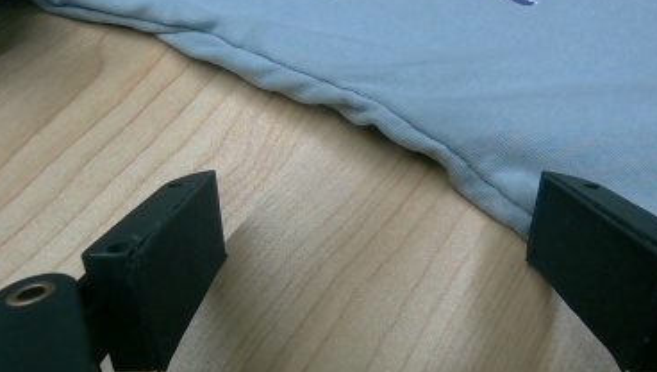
What depth does the camera see the table at (324,278) at? approximately 3.9 inches
Estimate the distance that separates the table at (324,278) and the stitched hem at (386,127). approximately 1.8 inches
Please report the distance between the lens and the surface at (650,249). approximately 2.4 inches
